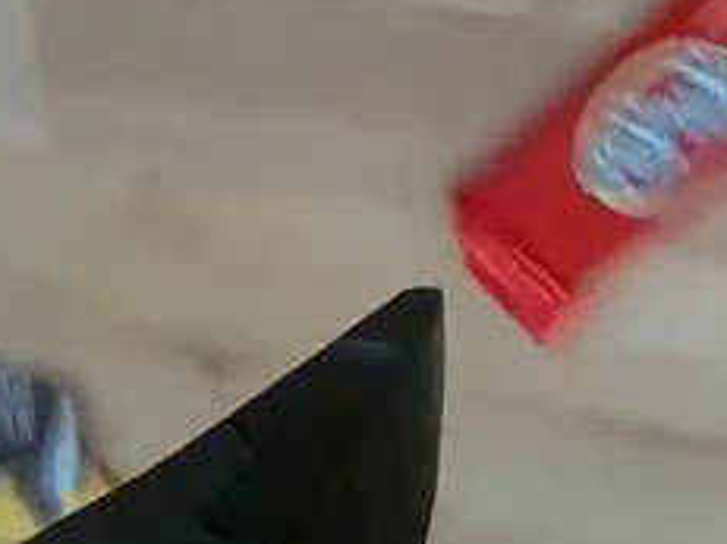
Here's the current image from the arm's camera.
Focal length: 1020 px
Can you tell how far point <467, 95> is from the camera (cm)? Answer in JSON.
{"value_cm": 19.3}

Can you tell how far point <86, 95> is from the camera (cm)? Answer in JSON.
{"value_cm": 21.5}

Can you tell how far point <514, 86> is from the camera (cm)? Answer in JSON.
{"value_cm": 18.9}

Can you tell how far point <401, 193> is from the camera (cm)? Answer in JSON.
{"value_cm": 21.1}

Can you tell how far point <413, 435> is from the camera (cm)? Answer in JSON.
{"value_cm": 9.0}

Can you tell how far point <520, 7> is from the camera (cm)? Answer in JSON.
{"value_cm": 17.9}

